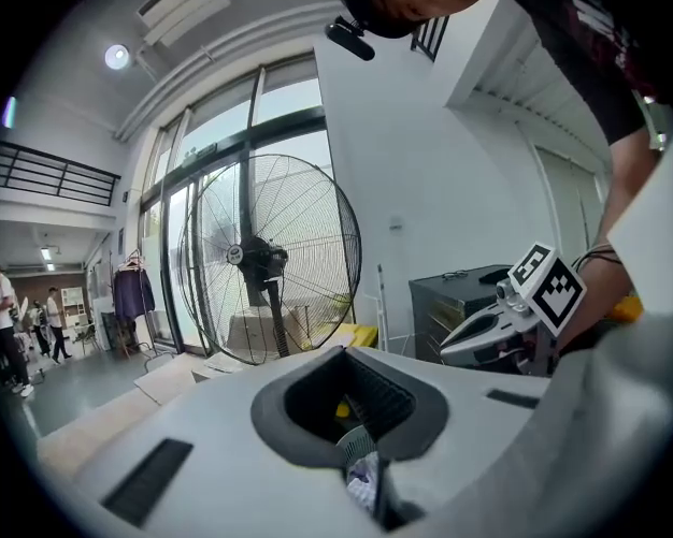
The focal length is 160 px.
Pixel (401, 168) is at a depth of 104.0 centimetres.
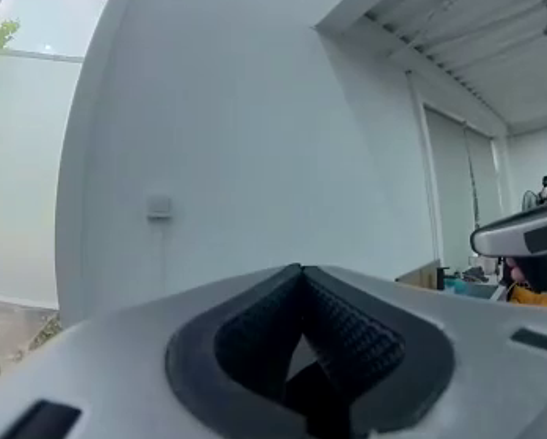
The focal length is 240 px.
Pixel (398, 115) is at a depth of 154.9 centimetres.
